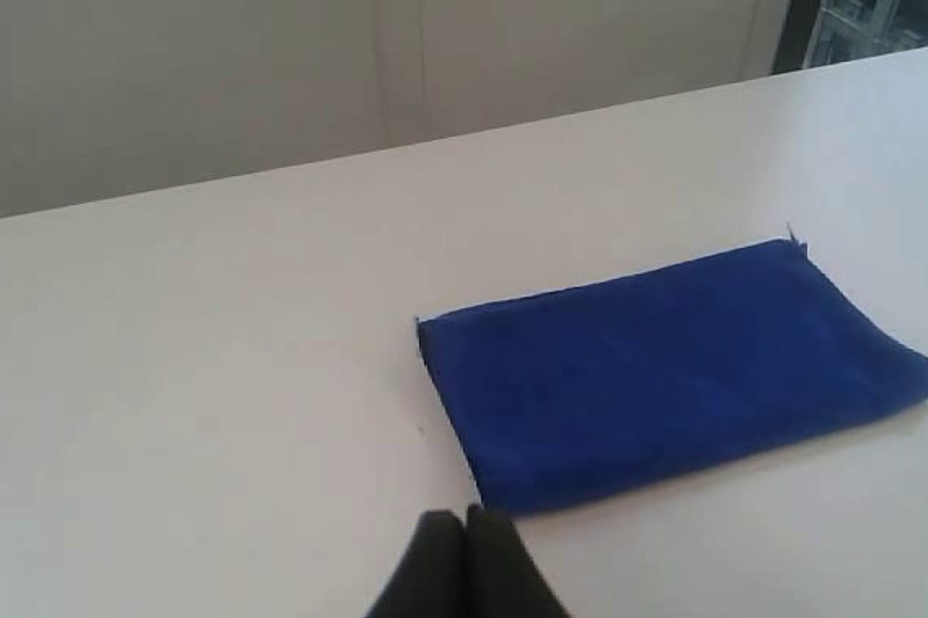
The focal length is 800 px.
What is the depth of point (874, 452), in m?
0.470
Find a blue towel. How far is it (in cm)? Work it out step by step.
Position in the image: (667, 367)
Opposite edges: (452, 424), (870, 319)
Size in pixels = √((870 - 452)² + (424 - 319)²) = 431 px
Physical size ≈ 28.5 cm
Distance = focal length · physical size / size in pixels = 800 · 28.5 / 431 = 52.9 cm
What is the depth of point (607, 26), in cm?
105.3
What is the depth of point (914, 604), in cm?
39.6
